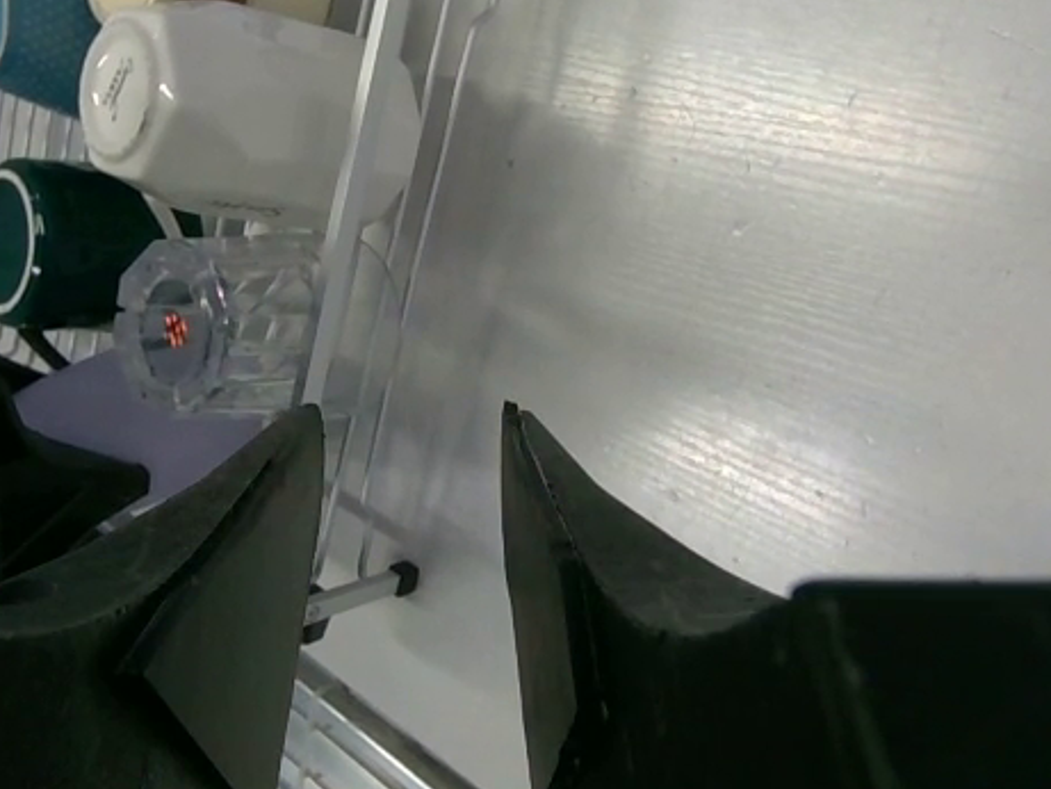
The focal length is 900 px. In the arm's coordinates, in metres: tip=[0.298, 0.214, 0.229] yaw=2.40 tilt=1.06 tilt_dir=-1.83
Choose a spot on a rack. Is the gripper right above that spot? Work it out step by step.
Rack: pixel (397, 69)
Spot straight below the gripper: (824, 374)
Error right in the image ≈ -0.138 m
Error up in the image ≈ 0.118 m
Image right, in the arm's axes = (cos(yaw), sin(yaw)) = (cos(2.40), sin(2.40)) = (-0.737, 0.675)
Image up, in the arm's axes = (-sin(yaw), cos(yaw)) = (-0.675, -0.737)
Move = error right × image right + error up × image up = -0.138 × (-0.737, 0.675) + 0.118 × (-0.675, -0.737) = (0.022, -0.180) m
Target = tip + move = (0.298, 0.214) + (0.022, -0.180) = (0.320, 0.034) m
Length of the move = √(0.022² + (-0.180)²) = 0.181 m
Lined up (within 0.02 m)? 0.181 ≥ 0.02, so no
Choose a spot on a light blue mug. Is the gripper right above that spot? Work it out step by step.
Light blue mug: pixel (14, 14)
Spot straight below the gripper: (824, 374)
Error right in the image ≈ -0.280 m
Error up in the image ≈ 0.150 m
Image right, in the arm's axes = (cos(yaw), sin(yaw)) = (cos(2.40), sin(2.40)) = (-0.737, 0.675)
Image up, in the arm's axes = (-sin(yaw), cos(yaw)) = (-0.675, -0.737)
Move = error right × image right + error up × image up = -0.280 × (-0.737, 0.675) + 0.150 × (-0.675, -0.737) = (0.105, -0.300) m
Target = tip + move = (0.298, 0.214) + (0.105, -0.300) = (0.403, -0.086) m
Length of the move = √(0.105² + (-0.300)²) = 0.318 m
Lined up (within 0.02 m)? 0.318 ≥ 0.02, so no
